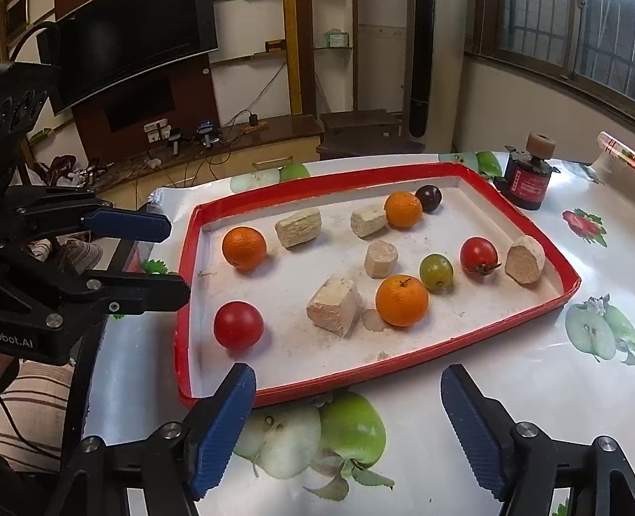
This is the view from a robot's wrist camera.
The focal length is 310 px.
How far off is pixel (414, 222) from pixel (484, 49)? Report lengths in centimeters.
200.1 cm
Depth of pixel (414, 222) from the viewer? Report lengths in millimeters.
270 mm
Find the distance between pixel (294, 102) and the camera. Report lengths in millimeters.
1899 mm
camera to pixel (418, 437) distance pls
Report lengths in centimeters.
14.5 cm
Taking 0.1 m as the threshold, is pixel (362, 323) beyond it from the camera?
Yes
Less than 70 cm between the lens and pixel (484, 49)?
No
